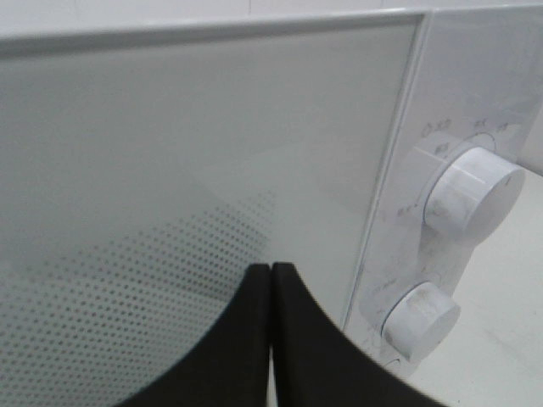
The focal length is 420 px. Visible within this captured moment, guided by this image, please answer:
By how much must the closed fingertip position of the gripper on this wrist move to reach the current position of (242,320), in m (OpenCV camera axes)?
(-0.006, -0.004, -0.035)

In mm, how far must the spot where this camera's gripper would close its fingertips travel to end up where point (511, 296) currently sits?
334

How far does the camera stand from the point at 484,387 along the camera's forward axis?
298 millimetres

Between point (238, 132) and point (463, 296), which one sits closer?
point (238, 132)

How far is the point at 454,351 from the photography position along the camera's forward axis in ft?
1.054

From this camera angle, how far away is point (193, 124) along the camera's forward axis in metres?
0.091

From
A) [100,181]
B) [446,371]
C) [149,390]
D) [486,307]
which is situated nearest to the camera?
[149,390]

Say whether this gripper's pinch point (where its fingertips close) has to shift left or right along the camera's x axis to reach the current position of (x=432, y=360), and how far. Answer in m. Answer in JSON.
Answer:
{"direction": "right", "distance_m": 0.121}

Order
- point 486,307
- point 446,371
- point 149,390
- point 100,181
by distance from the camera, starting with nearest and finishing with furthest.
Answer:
point 149,390 → point 100,181 → point 446,371 → point 486,307

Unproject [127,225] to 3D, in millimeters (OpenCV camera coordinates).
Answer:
(-31, 9, 93)

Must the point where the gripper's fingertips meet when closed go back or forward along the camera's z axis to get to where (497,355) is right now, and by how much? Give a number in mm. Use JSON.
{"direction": "forward", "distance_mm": 199}

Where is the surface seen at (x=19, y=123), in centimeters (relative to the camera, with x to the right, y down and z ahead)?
(-4.3, -1.1, 7.2)

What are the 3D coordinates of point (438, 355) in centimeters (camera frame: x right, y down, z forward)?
(12.7, 12.9, 31.8)

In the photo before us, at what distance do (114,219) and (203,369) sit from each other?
3.8 cm

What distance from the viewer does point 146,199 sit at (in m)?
0.092

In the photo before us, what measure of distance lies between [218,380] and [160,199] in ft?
0.142

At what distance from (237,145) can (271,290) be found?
0.036m

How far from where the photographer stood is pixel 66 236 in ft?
0.281

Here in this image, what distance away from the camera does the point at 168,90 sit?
3.31 inches

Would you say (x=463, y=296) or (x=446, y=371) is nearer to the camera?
(x=446, y=371)

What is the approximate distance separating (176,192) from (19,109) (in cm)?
3.6

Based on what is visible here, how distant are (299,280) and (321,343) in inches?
1.11

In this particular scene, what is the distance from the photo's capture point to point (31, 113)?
0.072 meters

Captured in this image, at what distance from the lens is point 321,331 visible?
8.2 centimetres

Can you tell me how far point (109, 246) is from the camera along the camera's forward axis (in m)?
0.092

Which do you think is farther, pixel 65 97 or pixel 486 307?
pixel 486 307
